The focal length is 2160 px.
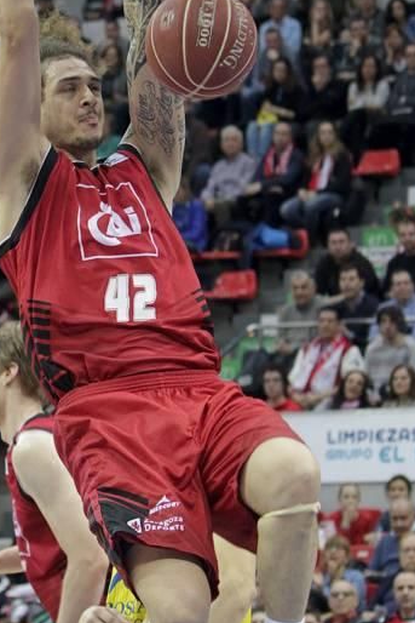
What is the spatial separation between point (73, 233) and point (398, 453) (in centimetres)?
1008

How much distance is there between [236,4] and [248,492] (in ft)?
4.56

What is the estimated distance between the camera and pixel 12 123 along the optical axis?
573 cm

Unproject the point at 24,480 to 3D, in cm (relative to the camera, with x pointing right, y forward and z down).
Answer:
(-53, 630, 49)

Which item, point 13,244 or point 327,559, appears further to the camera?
point 327,559

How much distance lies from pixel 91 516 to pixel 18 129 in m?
1.05

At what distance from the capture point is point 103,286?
5.69 metres

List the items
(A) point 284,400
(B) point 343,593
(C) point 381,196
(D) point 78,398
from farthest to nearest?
(C) point 381,196 → (A) point 284,400 → (B) point 343,593 → (D) point 78,398

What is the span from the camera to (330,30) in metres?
19.6

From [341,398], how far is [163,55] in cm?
1043

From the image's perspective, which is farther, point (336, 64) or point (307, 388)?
point (336, 64)

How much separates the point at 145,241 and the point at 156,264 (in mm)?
75

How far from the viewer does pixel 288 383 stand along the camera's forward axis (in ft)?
54.1

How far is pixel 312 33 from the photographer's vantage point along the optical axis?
1967 cm

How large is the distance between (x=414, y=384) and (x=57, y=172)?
33.0ft

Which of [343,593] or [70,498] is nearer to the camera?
[70,498]

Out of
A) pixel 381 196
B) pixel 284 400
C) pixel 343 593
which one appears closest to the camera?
pixel 343 593

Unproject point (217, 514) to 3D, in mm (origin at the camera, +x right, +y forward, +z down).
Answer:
(24, 5528, 516)

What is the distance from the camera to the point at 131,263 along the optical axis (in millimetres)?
5737

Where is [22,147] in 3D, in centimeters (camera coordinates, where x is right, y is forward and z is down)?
(-49, 576, -44)

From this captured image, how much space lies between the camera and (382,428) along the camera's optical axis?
15.6 meters

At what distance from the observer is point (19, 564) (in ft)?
22.3

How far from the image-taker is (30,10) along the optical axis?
225 inches
